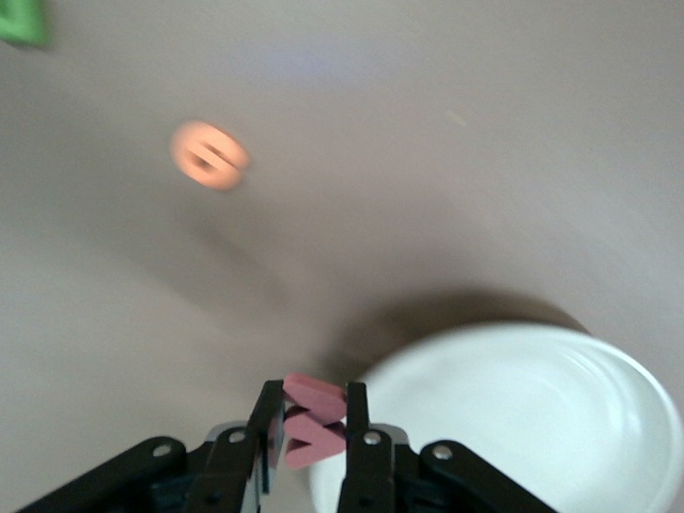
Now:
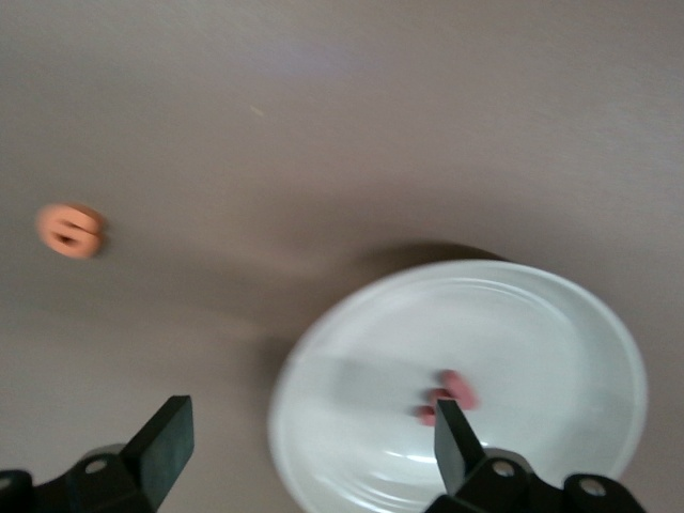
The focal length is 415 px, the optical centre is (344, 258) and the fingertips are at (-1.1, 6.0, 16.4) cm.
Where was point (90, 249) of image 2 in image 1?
[225, 182]
